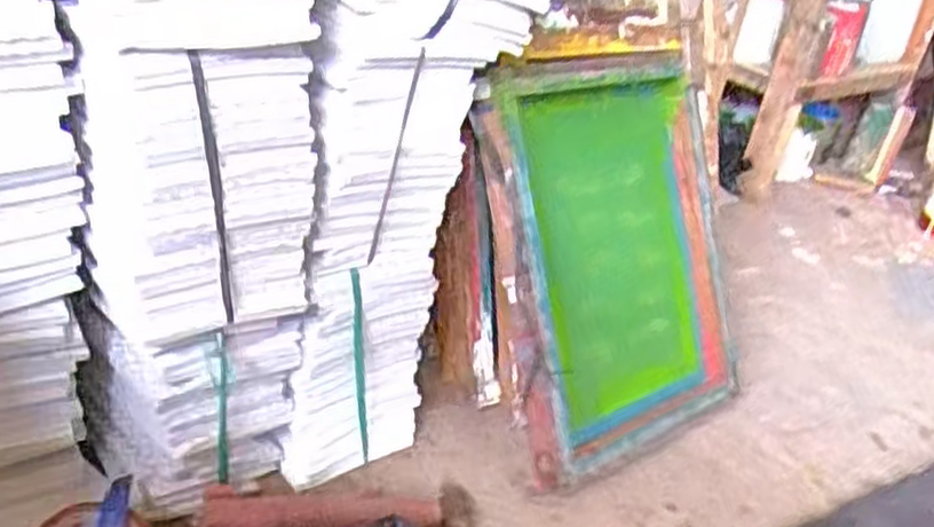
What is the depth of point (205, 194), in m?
0.682
